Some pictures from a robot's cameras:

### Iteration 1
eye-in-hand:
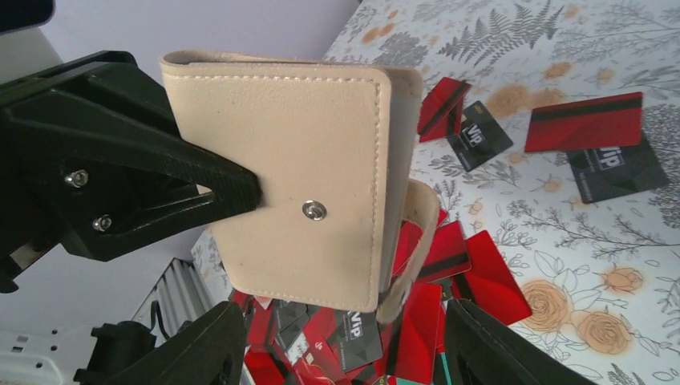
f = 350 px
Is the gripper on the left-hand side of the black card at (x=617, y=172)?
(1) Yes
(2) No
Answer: 1
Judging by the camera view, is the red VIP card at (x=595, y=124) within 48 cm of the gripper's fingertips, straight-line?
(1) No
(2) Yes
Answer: 2
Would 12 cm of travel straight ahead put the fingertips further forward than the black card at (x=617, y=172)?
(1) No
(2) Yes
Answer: 1

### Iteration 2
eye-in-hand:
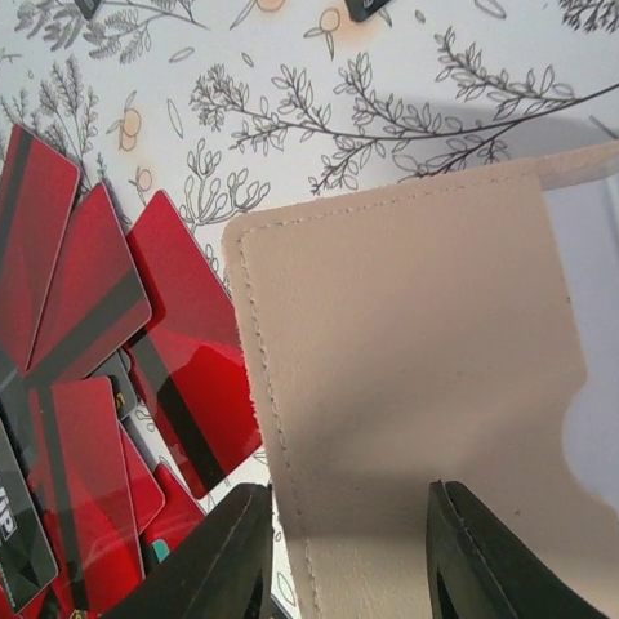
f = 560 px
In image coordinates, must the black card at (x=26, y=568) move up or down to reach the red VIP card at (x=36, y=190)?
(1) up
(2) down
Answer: 1
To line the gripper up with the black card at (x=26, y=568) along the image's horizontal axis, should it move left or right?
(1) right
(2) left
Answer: 2

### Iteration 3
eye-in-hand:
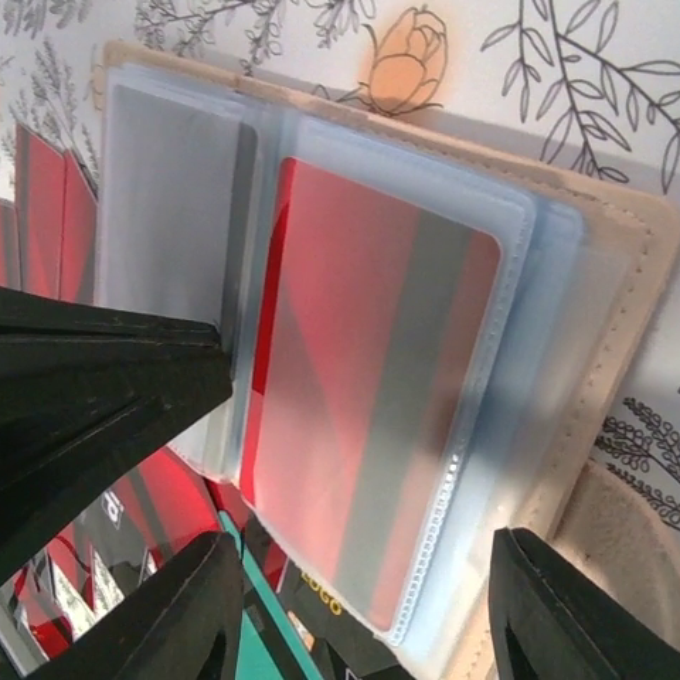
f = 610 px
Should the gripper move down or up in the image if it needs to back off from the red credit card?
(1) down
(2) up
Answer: 1
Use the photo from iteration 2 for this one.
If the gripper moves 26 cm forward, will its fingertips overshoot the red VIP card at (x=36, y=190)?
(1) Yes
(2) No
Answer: 1
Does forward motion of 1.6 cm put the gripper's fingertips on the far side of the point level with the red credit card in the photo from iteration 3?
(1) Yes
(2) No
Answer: 2
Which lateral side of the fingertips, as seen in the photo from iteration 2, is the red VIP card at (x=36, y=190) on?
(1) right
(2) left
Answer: 2
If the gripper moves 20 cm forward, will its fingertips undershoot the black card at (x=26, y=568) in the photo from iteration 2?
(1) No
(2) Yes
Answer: 1
